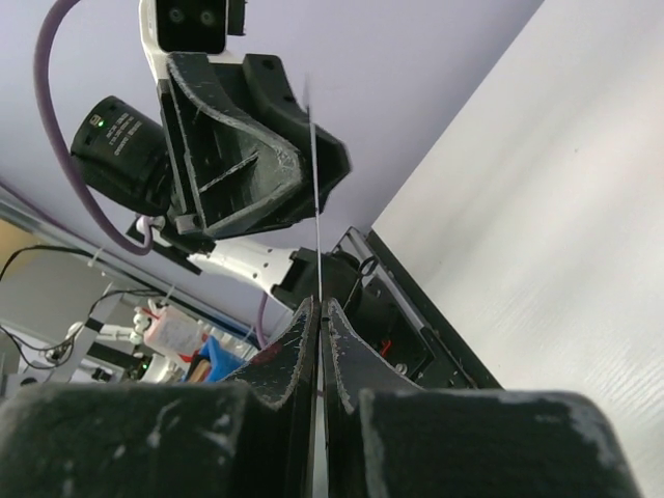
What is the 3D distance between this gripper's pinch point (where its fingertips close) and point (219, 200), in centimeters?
9.3

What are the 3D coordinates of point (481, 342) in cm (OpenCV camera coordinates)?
(14.3, 8.6, 38.6)

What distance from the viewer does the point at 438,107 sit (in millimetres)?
740

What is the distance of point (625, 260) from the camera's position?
311 mm

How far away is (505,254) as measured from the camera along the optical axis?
1.381 feet

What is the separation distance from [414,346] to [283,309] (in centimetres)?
41.7

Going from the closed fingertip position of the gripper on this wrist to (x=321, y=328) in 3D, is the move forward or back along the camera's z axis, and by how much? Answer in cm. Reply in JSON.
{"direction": "back", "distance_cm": 3.7}

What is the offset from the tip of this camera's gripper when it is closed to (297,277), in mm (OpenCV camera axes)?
(-35, 8, 308)

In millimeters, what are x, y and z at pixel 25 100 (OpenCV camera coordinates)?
(-475, -236, 622)

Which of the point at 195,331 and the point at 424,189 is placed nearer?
the point at 424,189

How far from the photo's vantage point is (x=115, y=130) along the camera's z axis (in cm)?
27.0

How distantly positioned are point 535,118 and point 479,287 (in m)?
0.235

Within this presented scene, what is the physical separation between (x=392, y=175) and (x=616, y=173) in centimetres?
44.4

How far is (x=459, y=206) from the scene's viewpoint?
0.535m

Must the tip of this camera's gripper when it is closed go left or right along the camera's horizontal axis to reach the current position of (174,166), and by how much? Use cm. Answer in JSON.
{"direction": "left", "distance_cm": 8.4}

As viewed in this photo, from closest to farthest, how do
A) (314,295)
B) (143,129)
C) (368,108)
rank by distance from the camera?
(143,129)
(314,295)
(368,108)

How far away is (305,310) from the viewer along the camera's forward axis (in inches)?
4.98

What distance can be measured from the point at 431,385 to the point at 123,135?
0.348m

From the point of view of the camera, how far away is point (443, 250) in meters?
0.512

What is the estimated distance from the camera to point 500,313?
38.5 centimetres

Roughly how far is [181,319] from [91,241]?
0.954 ft

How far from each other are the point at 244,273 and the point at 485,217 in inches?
11.74

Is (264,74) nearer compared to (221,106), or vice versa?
(221,106)

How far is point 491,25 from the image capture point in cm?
70.2

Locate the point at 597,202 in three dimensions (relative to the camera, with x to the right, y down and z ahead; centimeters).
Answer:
(23.7, -4.4, 36.0)

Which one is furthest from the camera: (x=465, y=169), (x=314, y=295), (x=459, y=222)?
(x=465, y=169)

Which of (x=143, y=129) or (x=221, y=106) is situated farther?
(x=143, y=129)
